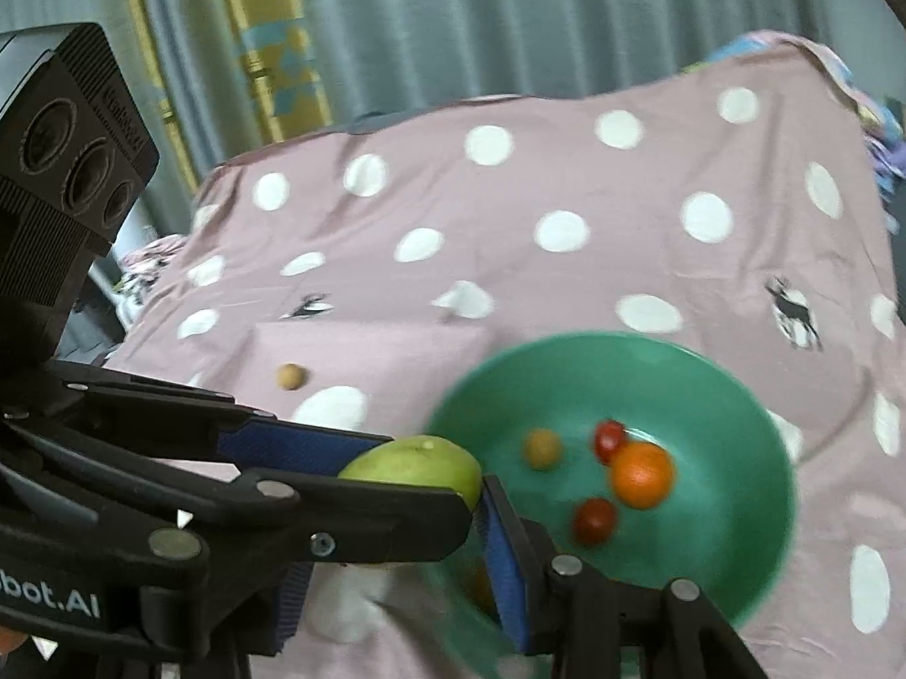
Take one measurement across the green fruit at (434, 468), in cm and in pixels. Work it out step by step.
True size ≈ 3.2 cm
Endpoints: (365, 451), (481, 480)
Size in the image = √((481 − 365)² + (480 − 451)²) = 120 px
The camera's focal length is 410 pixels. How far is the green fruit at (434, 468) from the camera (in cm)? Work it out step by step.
Depth = focal length × true size / size in the image = 410 × 3.2 / 120 = 10.9 cm
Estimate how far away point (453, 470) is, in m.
0.101
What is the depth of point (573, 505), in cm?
23.7
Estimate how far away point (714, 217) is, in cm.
36.8
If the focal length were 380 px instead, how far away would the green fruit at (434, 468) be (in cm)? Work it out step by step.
Depth = focal length × true size / size in the image = 380 × 3.2 / 120 = 10.1 cm
